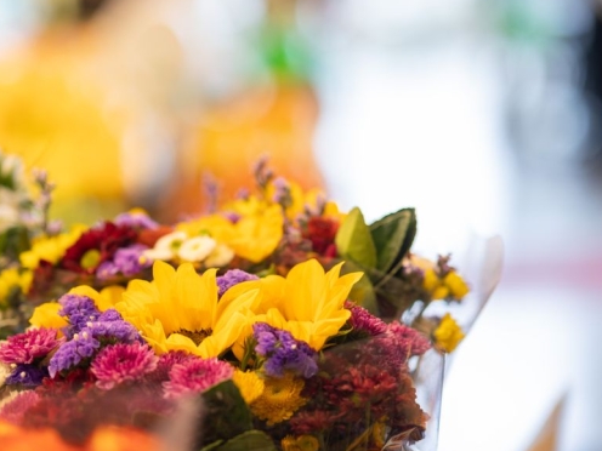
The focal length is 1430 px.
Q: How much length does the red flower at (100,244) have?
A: 6.2 cm
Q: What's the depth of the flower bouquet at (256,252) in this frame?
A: 107.9 cm
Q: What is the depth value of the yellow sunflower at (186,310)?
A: 97.4 cm
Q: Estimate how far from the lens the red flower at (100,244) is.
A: 111.5 cm
